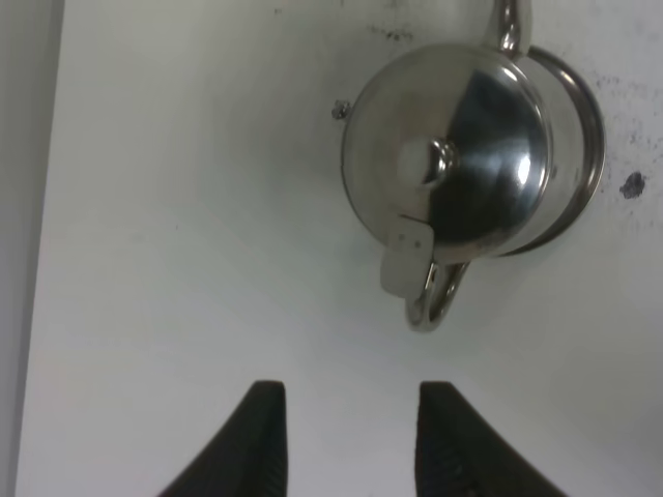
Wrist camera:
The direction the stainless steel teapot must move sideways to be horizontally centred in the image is left.
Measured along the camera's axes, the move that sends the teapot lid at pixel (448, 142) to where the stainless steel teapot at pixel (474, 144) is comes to 0.3 inches right, 0.0 inches down and 0.1 inches back.
